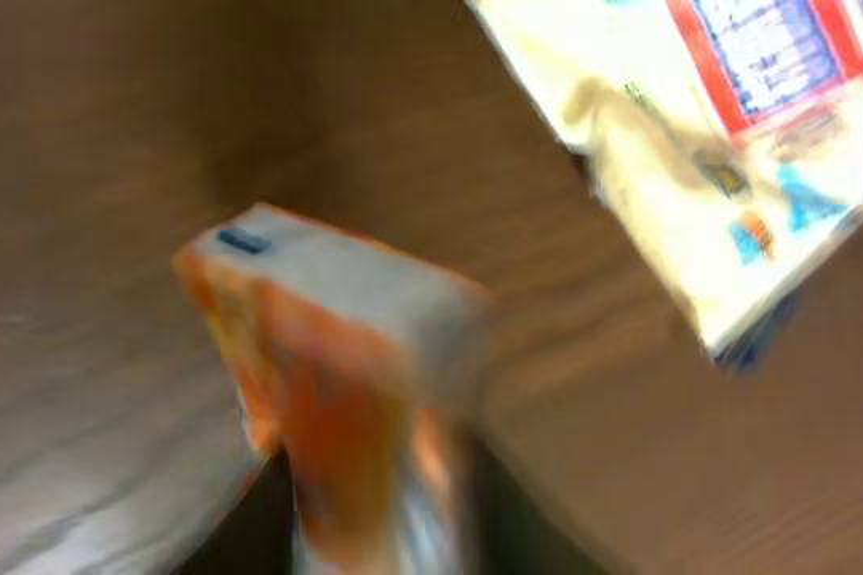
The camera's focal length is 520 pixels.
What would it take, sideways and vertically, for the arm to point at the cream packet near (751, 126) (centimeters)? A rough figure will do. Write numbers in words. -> thirteen centimetres to the right; five centimetres up
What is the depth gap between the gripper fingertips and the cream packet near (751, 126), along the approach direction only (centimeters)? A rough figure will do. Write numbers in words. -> ten centimetres
